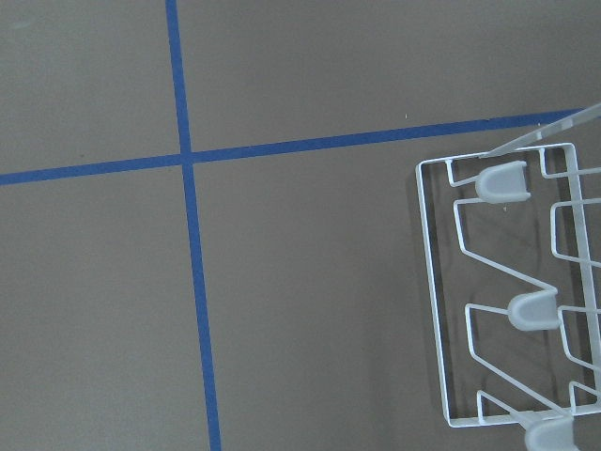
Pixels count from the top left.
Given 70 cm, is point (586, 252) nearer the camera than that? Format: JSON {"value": true}
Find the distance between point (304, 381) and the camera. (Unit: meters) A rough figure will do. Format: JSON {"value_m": 0.39}
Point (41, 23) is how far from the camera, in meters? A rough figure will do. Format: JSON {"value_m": 0.41}
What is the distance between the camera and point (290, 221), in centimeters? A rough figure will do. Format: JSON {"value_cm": 39}
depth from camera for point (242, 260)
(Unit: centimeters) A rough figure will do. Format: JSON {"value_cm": 39}
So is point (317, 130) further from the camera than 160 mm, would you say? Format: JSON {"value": true}
